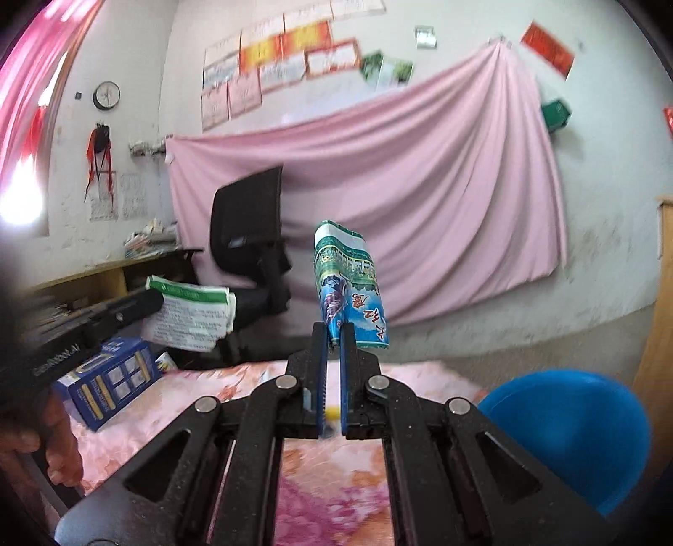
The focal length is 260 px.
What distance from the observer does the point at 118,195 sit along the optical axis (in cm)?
104.0

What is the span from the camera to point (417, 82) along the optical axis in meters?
0.889

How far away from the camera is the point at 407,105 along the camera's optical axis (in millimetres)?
889

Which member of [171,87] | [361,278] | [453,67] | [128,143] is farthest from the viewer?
[171,87]

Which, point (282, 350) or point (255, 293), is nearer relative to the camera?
point (255, 293)

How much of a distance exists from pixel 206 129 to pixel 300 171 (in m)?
0.700

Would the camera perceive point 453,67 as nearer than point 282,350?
Yes

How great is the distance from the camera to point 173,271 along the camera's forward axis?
106.7cm

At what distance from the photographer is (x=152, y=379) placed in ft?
1.048

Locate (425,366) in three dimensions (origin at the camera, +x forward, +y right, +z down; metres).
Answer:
(0.332, 0.132, 0.140)

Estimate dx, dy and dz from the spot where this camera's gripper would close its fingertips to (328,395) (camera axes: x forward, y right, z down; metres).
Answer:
(0.178, -0.006, 0.129)

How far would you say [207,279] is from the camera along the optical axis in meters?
1.177

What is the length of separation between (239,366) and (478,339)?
1.085 metres

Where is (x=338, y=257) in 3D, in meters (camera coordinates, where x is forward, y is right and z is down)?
(0.144, 0.004, -0.006)

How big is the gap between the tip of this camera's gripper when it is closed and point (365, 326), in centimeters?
1.7

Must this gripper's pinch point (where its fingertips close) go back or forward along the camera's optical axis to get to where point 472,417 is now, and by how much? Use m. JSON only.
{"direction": "back", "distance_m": 0.071}

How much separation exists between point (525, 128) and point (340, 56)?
0.920 metres

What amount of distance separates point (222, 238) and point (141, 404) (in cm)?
93.4

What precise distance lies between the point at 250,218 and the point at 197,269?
40.1 cm

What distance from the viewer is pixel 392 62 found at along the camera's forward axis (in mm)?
896

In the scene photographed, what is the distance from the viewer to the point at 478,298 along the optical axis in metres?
0.955

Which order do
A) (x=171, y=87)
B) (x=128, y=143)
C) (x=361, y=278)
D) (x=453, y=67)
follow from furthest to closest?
1. (x=171, y=87)
2. (x=128, y=143)
3. (x=453, y=67)
4. (x=361, y=278)

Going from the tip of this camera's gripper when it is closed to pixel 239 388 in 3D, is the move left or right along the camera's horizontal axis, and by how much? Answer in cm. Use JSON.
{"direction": "left", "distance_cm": 13.6}

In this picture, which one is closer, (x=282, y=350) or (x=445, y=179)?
(x=445, y=179)

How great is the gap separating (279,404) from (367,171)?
1.045 meters

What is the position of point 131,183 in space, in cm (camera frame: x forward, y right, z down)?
(112.4, -118.2, -49.5)

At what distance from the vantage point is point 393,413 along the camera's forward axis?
0.209 feet
